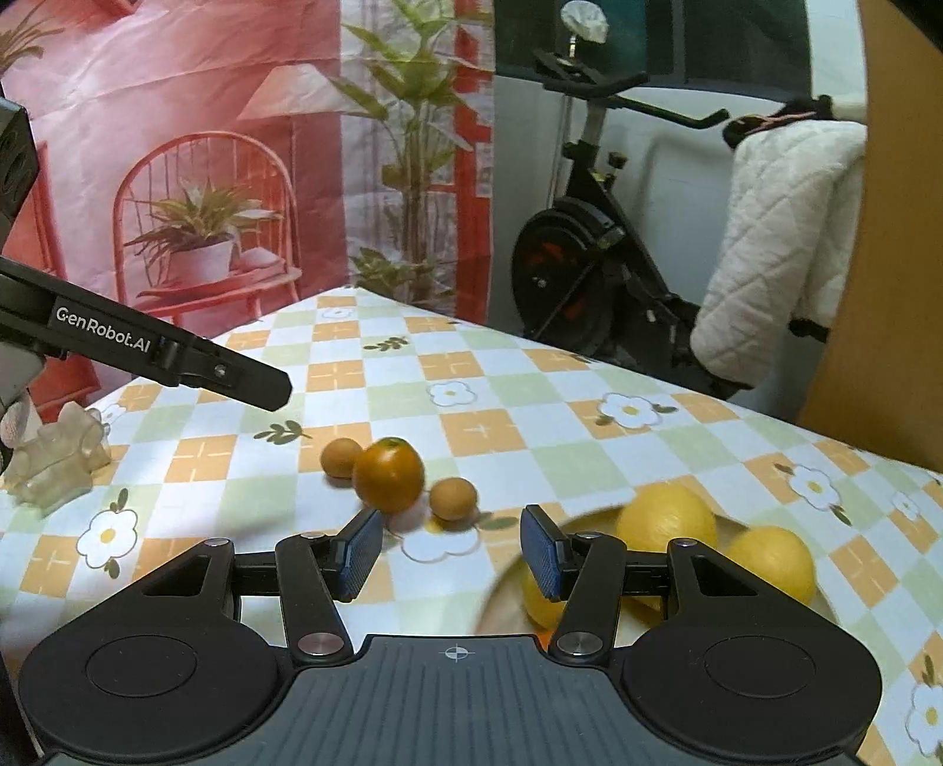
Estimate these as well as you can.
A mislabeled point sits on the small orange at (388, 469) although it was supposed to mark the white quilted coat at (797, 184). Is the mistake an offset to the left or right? Left.
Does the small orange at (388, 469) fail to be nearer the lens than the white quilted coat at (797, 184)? No.
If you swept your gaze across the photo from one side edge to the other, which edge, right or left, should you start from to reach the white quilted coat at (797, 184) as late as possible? Left.
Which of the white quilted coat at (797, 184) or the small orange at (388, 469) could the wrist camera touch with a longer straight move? The white quilted coat.
